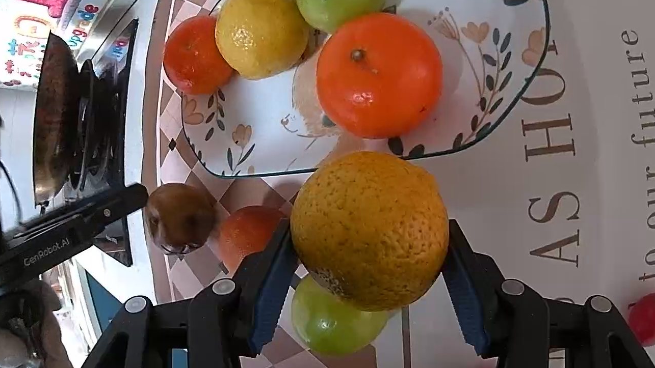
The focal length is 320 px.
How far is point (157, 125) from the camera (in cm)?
31.3
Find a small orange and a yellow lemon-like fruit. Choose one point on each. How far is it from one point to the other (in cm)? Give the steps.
Small orange: pixel (378, 76), depth ≈ 12.8 cm
Yellow lemon-like fruit: pixel (370, 218), depth ≈ 9.0 cm
Gap across the image ≈ 5.0 cm
Depth gap = 12.8 - 9.0 = 3.8 cm
Straight-line distance = √(gap across the image² + depth gap²) = √(5.0² + 3.8²) = 6.3 cm
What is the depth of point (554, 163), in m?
0.142
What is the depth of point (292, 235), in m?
0.104
